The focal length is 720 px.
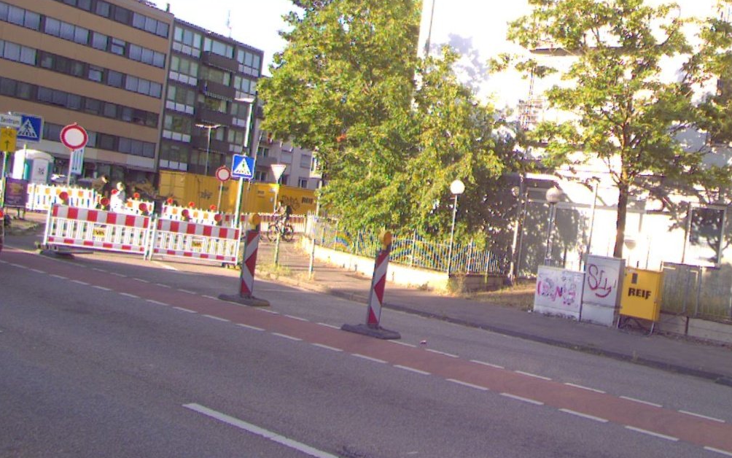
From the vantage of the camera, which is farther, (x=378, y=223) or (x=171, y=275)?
(x=378, y=223)

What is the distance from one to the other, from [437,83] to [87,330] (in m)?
14.5

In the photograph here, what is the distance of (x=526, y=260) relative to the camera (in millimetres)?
21780

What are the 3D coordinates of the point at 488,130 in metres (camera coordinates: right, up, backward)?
(3.47, 2.67, -19.95)

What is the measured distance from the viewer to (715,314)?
13768 mm

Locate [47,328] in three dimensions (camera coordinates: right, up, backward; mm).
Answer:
(-3354, -1036, -8452)

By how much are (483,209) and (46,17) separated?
188ft

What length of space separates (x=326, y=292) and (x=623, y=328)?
6541 millimetres

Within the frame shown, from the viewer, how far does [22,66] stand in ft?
213

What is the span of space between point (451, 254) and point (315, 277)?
4.49 meters

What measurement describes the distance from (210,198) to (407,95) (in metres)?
30.8

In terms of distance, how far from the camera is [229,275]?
18126 mm

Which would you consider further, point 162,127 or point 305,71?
point 162,127

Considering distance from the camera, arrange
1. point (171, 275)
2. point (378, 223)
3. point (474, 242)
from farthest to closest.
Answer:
point (378, 223) > point (474, 242) > point (171, 275)

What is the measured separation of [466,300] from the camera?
16.8m

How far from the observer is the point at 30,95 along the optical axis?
216 ft

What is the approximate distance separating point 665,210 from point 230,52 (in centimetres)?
6830

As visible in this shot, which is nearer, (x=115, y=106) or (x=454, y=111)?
(x=454, y=111)

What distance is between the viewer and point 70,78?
223 feet

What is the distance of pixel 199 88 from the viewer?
78049 mm

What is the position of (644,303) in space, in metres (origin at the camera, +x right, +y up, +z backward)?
(5.49, -1.41, -13.51)

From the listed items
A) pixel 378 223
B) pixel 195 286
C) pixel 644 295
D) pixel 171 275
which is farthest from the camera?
pixel 378 223

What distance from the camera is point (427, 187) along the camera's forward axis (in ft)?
63.1
